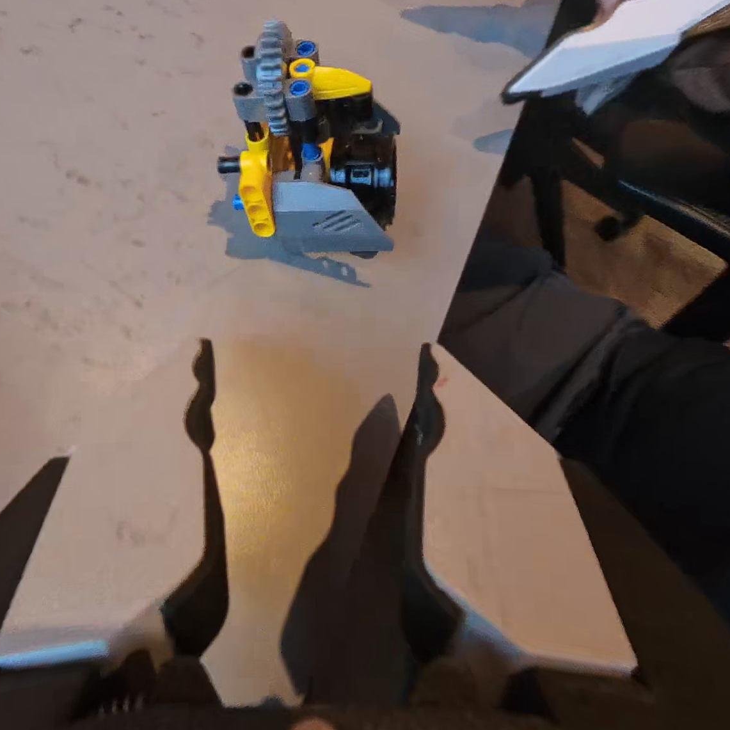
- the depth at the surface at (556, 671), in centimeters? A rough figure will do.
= 6
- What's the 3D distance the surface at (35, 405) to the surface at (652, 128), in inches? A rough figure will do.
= 16
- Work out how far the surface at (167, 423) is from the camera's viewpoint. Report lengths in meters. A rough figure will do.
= 0.10
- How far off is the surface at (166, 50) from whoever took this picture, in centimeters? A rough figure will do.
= 20
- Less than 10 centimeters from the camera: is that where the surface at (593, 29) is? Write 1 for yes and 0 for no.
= 0
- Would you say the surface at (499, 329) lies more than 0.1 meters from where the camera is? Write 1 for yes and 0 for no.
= 1
